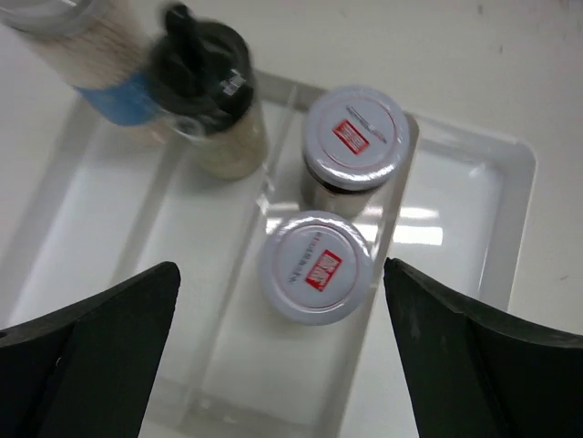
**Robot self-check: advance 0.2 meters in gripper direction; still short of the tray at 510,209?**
No

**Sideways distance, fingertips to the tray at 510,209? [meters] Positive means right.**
0.179

